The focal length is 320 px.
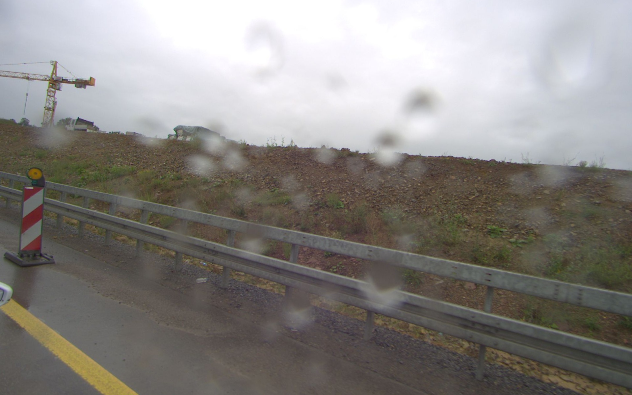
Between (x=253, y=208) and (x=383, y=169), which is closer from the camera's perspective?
(x=253, y=208)

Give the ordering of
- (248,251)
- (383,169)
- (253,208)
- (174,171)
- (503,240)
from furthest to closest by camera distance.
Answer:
(174,171) → (383,169) → (253,208) → (248,251) → (503,240)

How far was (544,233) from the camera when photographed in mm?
8663

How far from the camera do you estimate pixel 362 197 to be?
40.1ft

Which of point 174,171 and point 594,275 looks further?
point 174,171

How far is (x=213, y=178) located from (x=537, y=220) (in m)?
13.5

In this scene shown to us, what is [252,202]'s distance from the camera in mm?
12799

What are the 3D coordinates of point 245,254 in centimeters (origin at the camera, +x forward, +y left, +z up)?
(1002, 223, -142)

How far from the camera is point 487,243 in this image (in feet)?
28.7

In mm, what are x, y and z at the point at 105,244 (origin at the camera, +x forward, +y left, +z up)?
(7610, 4964, -859)

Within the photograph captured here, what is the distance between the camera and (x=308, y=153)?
1672 centimetres

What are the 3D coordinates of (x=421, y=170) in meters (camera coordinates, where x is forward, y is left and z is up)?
(13.16, -4.23, 1.41)

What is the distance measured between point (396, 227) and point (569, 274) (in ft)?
13.9

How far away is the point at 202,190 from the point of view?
1475cm

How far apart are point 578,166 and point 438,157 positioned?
4.80 metres

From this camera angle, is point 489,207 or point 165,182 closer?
point 489,207

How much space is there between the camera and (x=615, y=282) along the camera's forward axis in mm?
6899

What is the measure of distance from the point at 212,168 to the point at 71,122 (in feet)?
116

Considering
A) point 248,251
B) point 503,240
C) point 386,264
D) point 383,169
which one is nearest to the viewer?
point 386,264

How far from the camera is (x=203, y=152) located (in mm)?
19622

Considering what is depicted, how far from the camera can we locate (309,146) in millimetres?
18068

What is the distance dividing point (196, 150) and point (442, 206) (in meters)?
16.0

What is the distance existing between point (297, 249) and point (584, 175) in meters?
11.0
